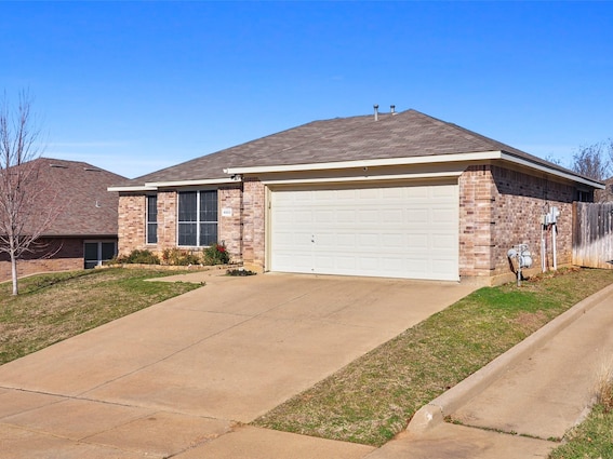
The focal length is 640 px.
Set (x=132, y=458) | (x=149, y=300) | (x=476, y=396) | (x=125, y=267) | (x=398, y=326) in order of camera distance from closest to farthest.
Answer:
(x=132, y=458) → (x=476, y=396) → (x=398, y=326) → (x=149, y=300) → (x=125, y=267)

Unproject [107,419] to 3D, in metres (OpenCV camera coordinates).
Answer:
(-2.43, 2.32, 7.77)

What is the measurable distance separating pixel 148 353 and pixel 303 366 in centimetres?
288

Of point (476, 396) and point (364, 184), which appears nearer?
point (476, 396)

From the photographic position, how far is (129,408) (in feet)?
26.9

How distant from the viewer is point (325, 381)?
8.62m

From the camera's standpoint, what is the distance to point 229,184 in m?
20.7

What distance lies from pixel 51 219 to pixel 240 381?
12436mm

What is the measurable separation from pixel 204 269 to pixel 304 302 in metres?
6.95

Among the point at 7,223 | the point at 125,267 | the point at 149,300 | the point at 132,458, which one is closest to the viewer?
the point at 132,458

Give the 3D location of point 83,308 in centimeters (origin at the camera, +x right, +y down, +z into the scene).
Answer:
(-503, 178, 1437)

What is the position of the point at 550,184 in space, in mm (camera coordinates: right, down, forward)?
(7095, -1319, 18736)

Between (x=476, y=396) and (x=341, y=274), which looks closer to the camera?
(x=476, y=396)

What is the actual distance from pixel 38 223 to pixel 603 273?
1998 cm

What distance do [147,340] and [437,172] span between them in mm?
7672

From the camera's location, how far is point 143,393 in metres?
8.82

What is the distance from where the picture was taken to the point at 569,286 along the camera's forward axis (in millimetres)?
15328

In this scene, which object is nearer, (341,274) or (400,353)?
(400,353)

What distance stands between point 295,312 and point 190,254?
9.33 m

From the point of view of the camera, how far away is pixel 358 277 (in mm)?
16388

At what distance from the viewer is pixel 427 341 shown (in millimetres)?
10000

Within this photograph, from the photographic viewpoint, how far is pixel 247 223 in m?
18.3

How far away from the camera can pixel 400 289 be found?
14294 mm
